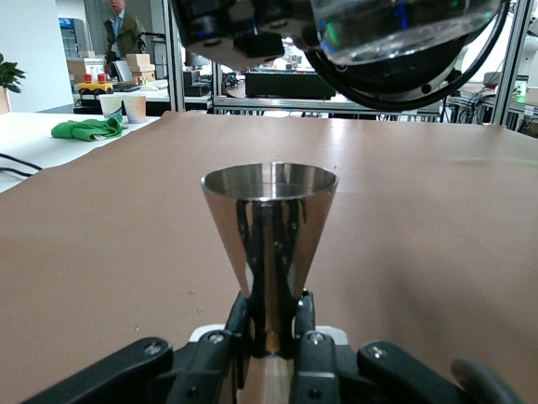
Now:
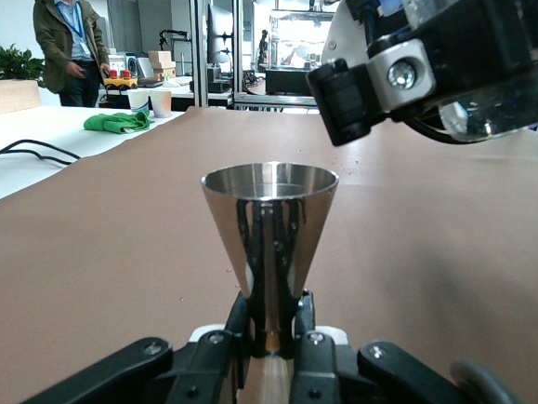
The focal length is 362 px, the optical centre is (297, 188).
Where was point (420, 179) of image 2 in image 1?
[399, 183]
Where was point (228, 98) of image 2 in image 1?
[207, 101]
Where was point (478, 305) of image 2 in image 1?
[457, 321]
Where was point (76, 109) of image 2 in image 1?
[45, 115]
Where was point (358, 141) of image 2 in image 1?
[337, 146]
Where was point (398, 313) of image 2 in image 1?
[372, 333]
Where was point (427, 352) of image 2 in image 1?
hidden
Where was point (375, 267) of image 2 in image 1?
[350, 281]
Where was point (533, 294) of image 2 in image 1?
[513, 306]
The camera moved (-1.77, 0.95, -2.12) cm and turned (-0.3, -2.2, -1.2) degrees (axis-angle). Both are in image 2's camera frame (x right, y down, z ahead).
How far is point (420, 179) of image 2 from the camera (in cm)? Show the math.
Match in image 1: (399, 183)
Lens distortion: small
Corrected for the turn = (399, 183) rotated by (0.3, 2.2, 1.2) degrees = (414, 183)
Parallax in x = 414 - 420 = -6 px, too small to triangulate
Depth ≈ 66.4 cm
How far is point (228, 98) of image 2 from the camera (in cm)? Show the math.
Match in image 1: (207, 101)
Lens distortion: small
Corrected for the turn = (207, 101) rotated by (0.3, 2.2, 1.2) degrees = (223, 98)
Parallax in x = 223 - 228 = -5 px, too small to triangulate
Depth ≈ 189.0 cm
